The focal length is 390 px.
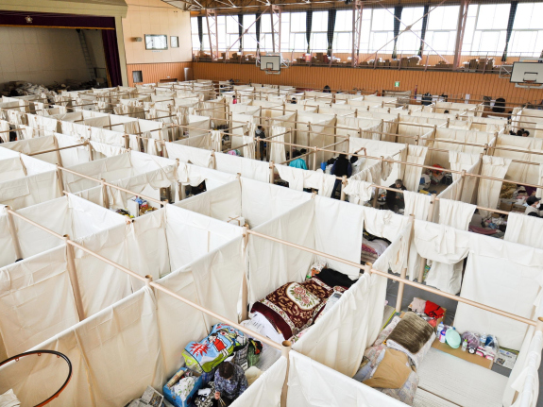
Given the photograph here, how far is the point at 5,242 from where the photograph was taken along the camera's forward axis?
20.7 feet

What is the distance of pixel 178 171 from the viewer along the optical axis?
28.6ft

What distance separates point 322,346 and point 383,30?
25582 millimetres

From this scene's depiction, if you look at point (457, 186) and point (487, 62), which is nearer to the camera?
point (457, 186)

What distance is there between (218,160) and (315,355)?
624 cm

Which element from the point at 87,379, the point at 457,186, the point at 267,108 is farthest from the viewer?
the point at 267,108

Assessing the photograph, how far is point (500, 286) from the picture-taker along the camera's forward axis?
232 inches

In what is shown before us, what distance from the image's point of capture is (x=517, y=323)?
5.92m

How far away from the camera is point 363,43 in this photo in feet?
88.5

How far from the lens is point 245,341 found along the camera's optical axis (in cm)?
549

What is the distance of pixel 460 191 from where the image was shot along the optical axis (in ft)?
27.9

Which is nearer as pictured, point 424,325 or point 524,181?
point 424,325

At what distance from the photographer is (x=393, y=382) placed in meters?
5.05

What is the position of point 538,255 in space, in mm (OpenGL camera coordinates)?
(3651, -710, -5423)

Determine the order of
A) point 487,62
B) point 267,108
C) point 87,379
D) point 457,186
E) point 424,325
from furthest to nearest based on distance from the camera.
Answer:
point 487,62
point 267,108
point 457,186
point 424,325
point 87,379

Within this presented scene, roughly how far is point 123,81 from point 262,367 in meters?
26.0

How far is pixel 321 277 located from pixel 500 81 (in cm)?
1982

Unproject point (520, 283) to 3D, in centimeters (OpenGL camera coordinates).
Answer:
(360, -116, -573)

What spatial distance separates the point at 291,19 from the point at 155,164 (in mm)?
23546

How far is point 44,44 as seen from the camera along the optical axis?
2608 cm

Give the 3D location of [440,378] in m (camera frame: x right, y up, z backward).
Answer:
(2.39, -2.47, -5.58)

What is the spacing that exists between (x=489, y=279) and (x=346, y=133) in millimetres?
8854

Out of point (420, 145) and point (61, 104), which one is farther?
point (61, 104)
